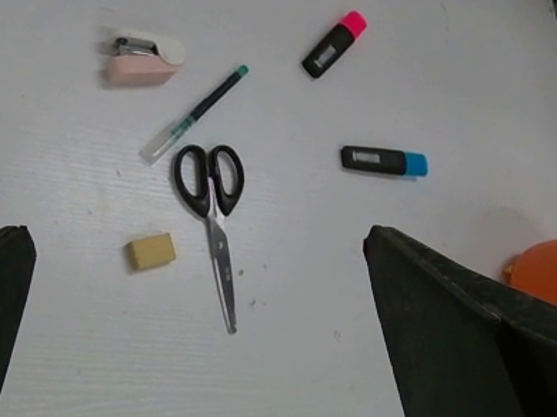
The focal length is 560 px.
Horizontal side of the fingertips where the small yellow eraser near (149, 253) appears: left
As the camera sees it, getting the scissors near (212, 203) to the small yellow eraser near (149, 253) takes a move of 5 centimeters left, 4 centimeters down and 5 centimeters back.
